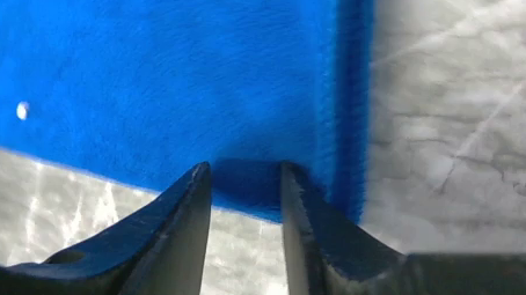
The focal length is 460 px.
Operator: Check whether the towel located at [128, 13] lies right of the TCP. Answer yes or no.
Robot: No.
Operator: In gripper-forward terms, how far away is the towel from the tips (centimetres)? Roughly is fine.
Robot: About 5cm.
